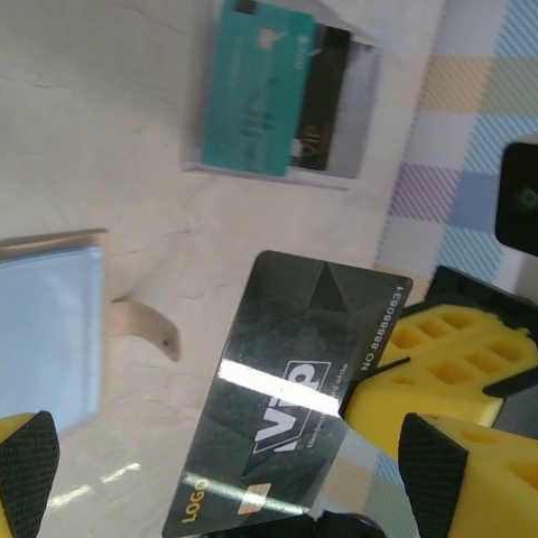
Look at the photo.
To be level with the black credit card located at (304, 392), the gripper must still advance 2.3 cm.
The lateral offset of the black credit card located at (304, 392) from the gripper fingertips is 2.1 cm to the right.
